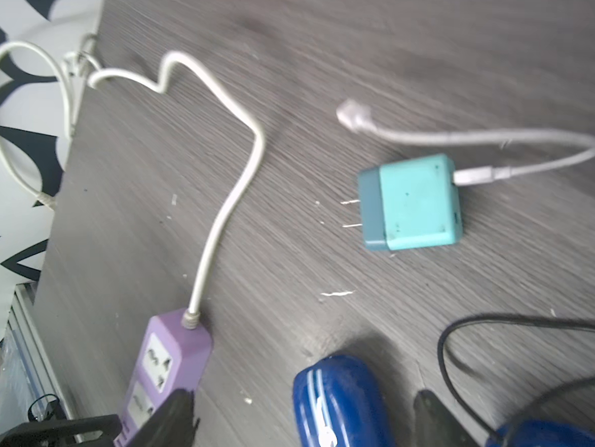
What translation, sideways and vertical only, points the jaws at the blue shaver at pixel 343,425?
=> Right: 1.5cm, then down: 8.7cm.
If we only count the gripper's forward direction, how far is the blue shaver at pixel 343,425 from the fingertips?
=> 5.1cm.
